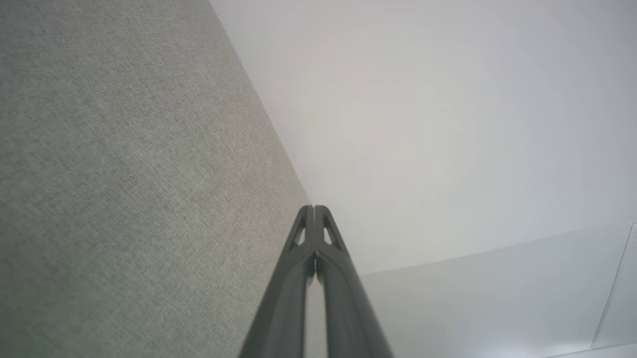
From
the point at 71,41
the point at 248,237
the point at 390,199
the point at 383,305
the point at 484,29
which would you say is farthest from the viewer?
the point at 383,305

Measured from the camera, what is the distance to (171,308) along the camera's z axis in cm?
16.4

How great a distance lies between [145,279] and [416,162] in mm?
630

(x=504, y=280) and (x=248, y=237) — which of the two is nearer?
(x=248, y=237)

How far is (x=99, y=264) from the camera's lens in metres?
0.13

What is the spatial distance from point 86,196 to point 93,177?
0.50 inches

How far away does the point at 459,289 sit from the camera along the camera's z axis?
2.776ft

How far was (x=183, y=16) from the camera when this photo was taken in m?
0.27

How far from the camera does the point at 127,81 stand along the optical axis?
178 millimetres

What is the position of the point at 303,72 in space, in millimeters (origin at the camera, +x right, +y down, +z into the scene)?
(-39, -280, 574)

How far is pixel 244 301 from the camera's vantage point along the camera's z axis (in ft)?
0.75

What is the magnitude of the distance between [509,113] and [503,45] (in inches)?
5.74

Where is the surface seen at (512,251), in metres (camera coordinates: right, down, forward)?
(0.595, 0.191, 0.729)

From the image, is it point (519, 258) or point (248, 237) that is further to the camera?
point (519, 258)

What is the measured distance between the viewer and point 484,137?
0.58 m

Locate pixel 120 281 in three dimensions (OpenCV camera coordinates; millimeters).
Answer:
(-120, 55, 140)

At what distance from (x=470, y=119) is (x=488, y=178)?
0.587 feet

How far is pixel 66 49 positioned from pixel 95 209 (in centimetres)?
10.5

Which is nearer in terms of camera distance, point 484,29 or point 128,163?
point 128,163

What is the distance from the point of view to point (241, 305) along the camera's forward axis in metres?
0.22

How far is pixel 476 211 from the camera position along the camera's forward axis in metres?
0.69

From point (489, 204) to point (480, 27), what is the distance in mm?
446

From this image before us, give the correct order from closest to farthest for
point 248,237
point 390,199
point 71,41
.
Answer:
point 71,41 → point 248,237 → point 390,199
